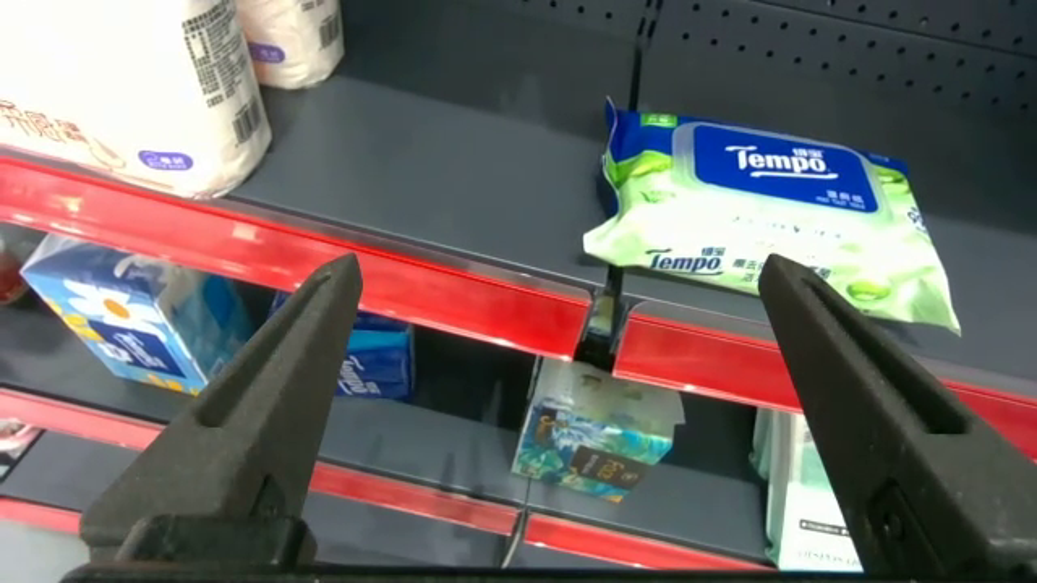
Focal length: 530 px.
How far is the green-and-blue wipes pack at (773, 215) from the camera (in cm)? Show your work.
Real size ≈ 17.1 cm
Opposite edges: (611, 184), (934, 247)
Size in pixels = √((934 - 611)² + (247 - 184)²) = 329 px
Distance from the camera = focal length · real size / size in pixels = 530 · 17.1 / 329 = 27.5 cm
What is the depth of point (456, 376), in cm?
71.5
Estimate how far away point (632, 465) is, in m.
0.546
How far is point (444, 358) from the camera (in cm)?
72.8
